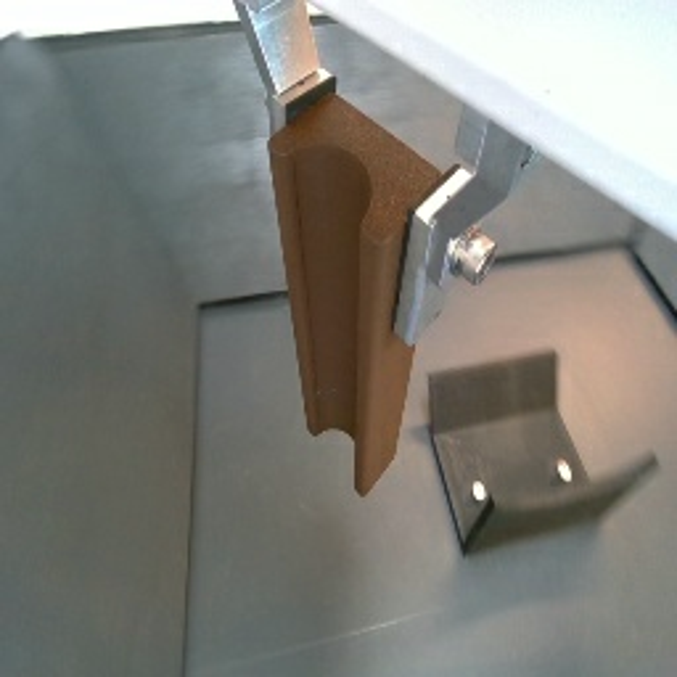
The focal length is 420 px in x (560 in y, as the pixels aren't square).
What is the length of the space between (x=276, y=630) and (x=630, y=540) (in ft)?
0.917

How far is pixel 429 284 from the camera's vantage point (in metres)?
0.118

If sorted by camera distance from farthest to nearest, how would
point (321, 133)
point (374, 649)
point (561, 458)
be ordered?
point (561, 458)
point (374, 649)
point (321, 133)

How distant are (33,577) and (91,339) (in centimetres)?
13.1

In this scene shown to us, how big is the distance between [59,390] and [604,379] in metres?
0.463

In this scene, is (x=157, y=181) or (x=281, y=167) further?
(x=157, y=181)

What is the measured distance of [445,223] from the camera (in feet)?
0.347

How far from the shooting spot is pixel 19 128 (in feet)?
1.090

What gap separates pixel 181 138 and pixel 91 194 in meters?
0.094

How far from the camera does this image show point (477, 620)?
29.6cm

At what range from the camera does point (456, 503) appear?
32.9 centimetres

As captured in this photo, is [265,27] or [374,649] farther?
[374,649]

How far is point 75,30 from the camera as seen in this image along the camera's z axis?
404 millimetres

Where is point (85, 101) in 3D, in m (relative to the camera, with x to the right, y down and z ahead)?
(-0.236, -0.174, 0.396)

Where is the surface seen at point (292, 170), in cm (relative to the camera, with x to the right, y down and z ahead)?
(-1.2, -4.1, 13.3)

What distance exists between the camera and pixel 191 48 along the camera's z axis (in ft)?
1.324

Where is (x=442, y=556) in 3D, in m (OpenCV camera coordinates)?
(0.086, 0.124, 0.317)

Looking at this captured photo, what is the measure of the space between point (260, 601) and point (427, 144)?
0.366m

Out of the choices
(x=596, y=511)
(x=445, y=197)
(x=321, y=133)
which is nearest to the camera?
(x=445, y=197)

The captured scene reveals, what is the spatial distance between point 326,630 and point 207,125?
357 millimetres

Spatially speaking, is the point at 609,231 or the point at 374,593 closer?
the point at 374,593

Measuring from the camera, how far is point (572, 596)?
0.304m

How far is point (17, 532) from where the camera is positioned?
0.229 meters
